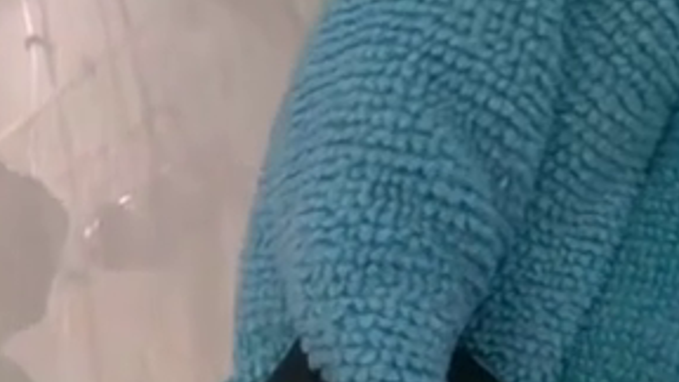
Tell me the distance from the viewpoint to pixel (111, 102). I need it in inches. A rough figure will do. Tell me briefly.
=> It's about 7 inches away.
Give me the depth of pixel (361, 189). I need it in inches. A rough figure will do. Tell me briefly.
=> 4 inches.
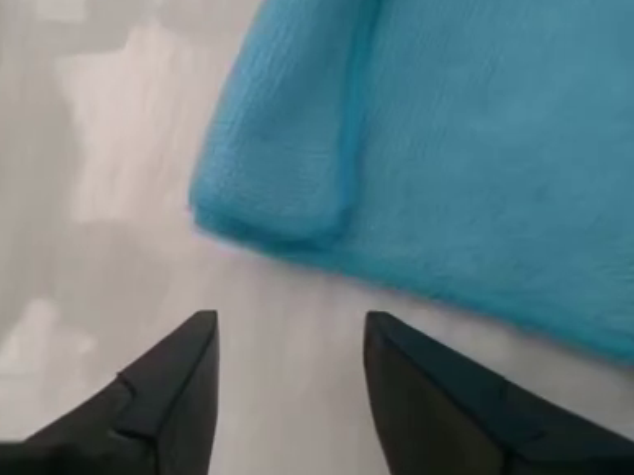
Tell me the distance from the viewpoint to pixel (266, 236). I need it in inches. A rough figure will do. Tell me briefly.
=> It's about 5 inches away.
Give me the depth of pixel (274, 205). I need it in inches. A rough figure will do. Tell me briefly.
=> 5 inches.
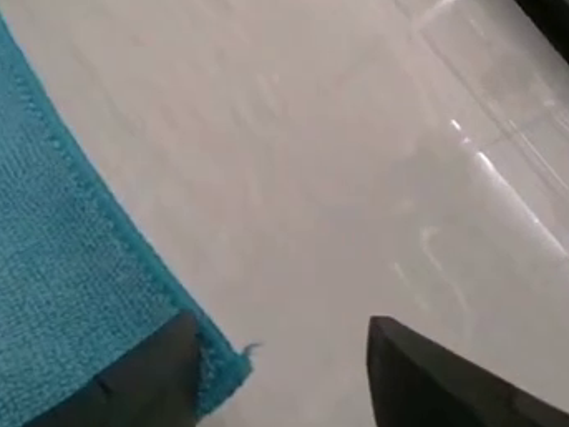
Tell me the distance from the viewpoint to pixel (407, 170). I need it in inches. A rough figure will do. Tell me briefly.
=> It's about 9 inches away.
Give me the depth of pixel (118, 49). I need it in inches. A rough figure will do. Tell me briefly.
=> 7 inches.
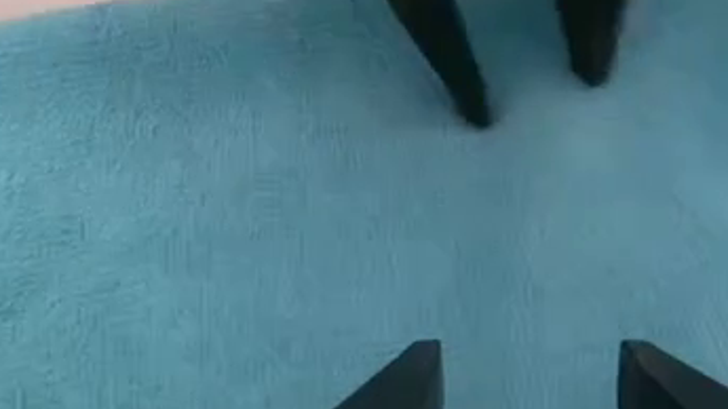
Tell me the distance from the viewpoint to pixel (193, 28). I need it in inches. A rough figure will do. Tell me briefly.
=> It's about 7 inches away.
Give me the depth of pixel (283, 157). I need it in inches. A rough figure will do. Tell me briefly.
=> 7 inches.
